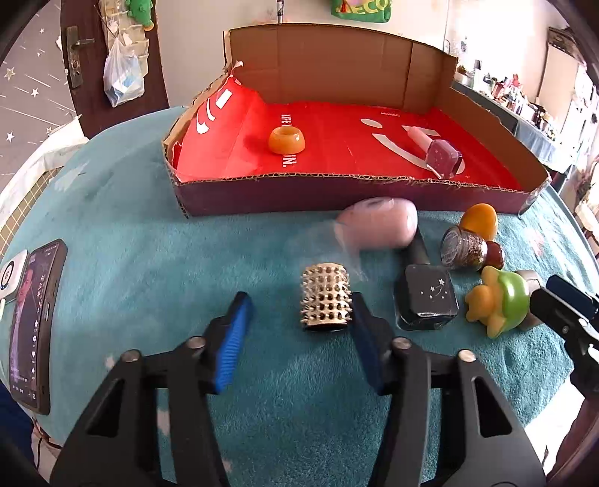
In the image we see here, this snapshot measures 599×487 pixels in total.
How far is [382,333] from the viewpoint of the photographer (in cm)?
8.3

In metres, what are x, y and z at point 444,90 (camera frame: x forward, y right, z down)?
(0.278, 0.254, -0.258)

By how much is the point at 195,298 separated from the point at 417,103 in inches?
17.12

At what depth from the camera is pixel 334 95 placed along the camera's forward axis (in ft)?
1.045

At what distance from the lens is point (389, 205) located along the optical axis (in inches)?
5.18

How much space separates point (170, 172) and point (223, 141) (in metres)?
0.085

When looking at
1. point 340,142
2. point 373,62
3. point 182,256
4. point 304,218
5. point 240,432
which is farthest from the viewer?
point 373,62

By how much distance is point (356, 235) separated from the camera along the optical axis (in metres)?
0.134

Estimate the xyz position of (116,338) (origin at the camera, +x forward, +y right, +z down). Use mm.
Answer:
(100, -111, 61)

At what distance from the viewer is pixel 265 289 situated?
130 mm

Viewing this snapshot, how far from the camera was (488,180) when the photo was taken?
0.687ft

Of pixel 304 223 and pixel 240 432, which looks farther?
pixel 304 223

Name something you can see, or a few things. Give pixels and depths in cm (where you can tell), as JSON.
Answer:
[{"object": "box", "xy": [285, 195], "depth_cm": 14.7}, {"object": "ring", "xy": [286, 139]}, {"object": "table", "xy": [142, 270], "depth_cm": 13.3}, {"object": "phone", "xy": [32, 326]}, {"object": "bottle", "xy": [442, 156], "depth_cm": 19.0}]

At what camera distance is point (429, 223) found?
16.6 centimetres

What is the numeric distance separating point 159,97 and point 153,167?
1.250 m

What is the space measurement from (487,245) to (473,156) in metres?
0.197

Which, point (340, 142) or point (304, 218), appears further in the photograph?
point (340, 142)

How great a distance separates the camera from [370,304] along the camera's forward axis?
124 millimetres
